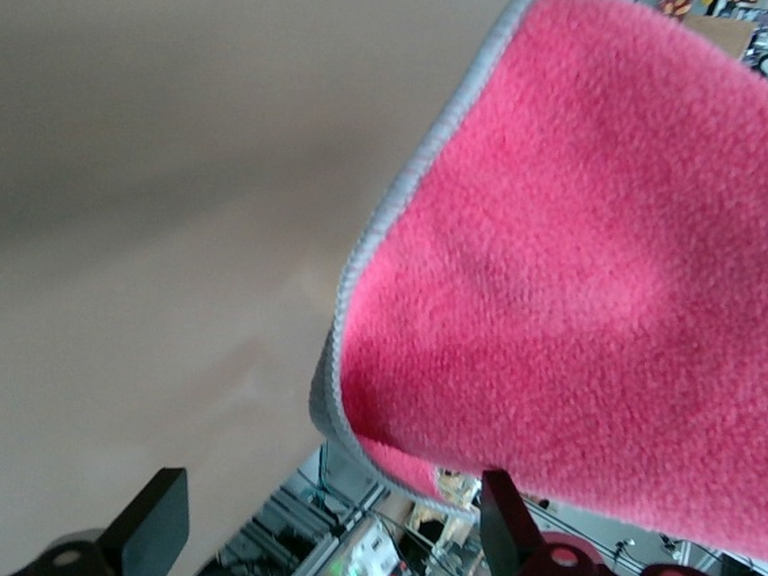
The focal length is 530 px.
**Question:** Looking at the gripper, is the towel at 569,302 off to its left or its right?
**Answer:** In the photo, the towel at 569,302 is found to the right of the gripper.

